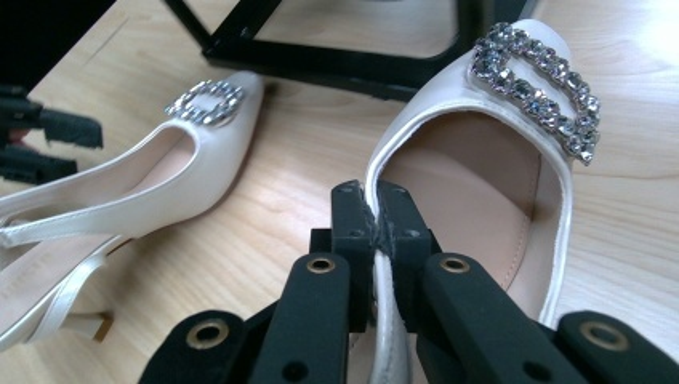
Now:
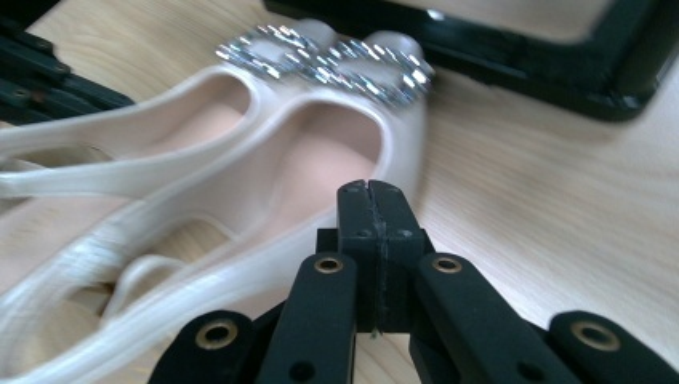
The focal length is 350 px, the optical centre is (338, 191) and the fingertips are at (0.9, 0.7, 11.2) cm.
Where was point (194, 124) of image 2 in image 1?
[158, 169]
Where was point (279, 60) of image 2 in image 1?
[214, 108]
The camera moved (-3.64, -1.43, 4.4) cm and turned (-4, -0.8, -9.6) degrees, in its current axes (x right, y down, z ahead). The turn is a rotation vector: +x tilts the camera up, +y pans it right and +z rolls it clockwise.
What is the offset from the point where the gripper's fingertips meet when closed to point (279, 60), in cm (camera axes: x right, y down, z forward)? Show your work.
Same point in image 1: (214, 108)
Lens distortion: small
With the camera's turn undone = (214, 108) rotated by (4, 0.8, 9.6) degrees = (235, 63)
Shift in x = 235 - 279 = -44 px
Pixels from centre = 235 - 338 = -103 px
Depth = (focal length × move right - pixels from centre × move ahead) / shift = (350 × (-3.64) - (-103) × 4.4) / (-44) = (-1274 - (-453.2)) / (-44) = -820.8 / (-44) = 18.7 cm
Right of the camera ≈ -3.2 cm
Down from the camera ≈ -7.1 cm
From the fingertips = (right, down, depth) - fingertips = (-3.2, -7.1, 18.7) - (0.9, 0.7, 11.2) = (-4.1, -7.8, 7.5) cm
Would closing now pinch that exact spot? no
